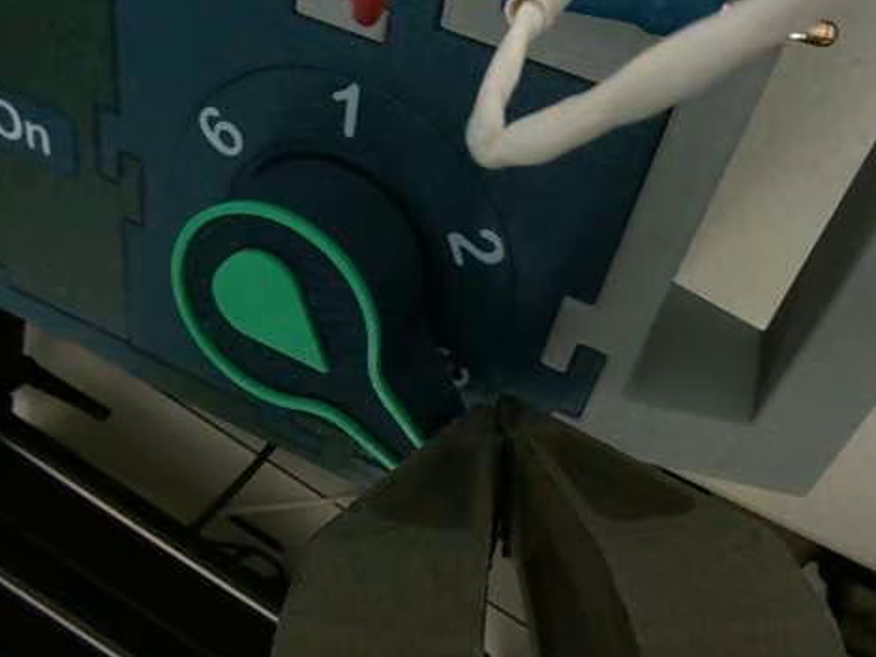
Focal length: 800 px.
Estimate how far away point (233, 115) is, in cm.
14.5
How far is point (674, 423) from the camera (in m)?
0.14
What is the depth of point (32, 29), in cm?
15.3
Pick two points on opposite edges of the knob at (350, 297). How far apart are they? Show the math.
Real span: about 4.3 cm
Edges: (235, 384), (419, 247)
Span in the image = sqrt((419 - 235)^2 + (384 - 247)^2) = 229 px
